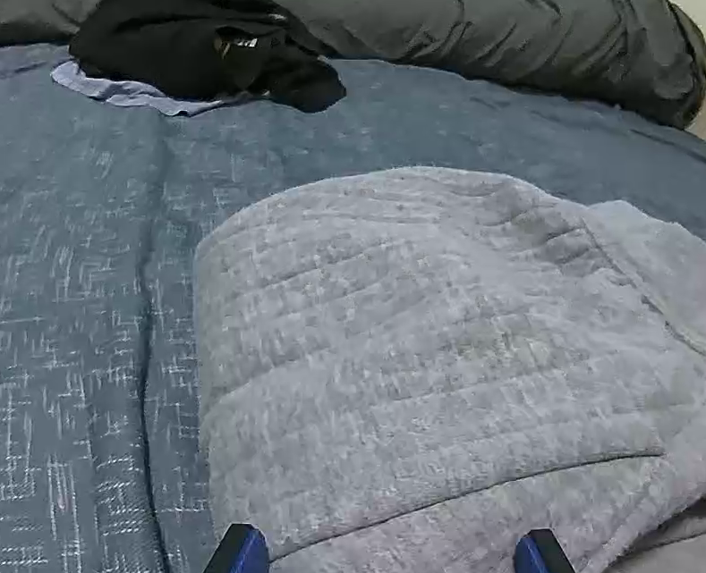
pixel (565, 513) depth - 13 cm.
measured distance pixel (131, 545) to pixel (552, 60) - 96 cm.
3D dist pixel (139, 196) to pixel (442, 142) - 34 cm.
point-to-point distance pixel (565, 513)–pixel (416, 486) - 4 cm.
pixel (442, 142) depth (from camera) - 59 cm.
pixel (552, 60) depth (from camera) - 87 cm.
